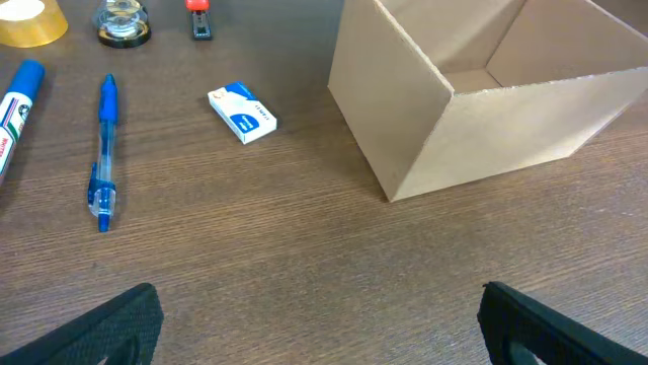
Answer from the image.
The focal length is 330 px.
**Question:** After a 40 centimetres push forward along its pointing axis, is the end effector still shy of the box at pixel (237,105)?
**Answer:** no

**Question:** What's the planar correction from the current tool axis to the box at pixel (237,105) in cm? A rough figure will do.
**Answer:** 7 left; 1 up

**Question:** How far are the tips of the gripper jaws from the yellow tape roll at pixel (32,19) in cm? A rough figure will do. Just the number.
**Answer:** 35

